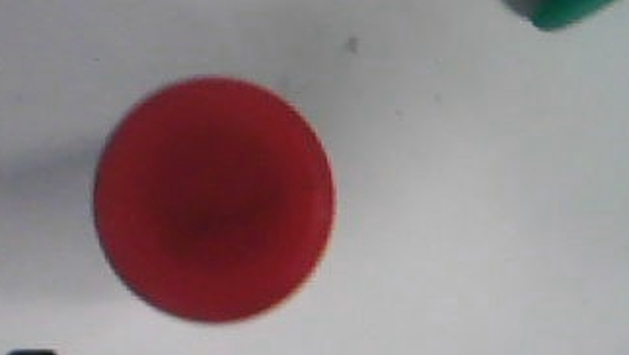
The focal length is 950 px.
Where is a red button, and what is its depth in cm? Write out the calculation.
Location: (215, 180)
Endpoints: (214, 78), (214, 320)
Size in the image = 320 − 78 = 242 px
Real size ≈ 4.0 cm
Distance from the camera = focal length × real size / size in the image = 950 × 4.0 / 242 = 15.7 cm
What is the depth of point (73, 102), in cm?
22.5
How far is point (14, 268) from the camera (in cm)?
21.9
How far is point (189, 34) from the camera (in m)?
0.231
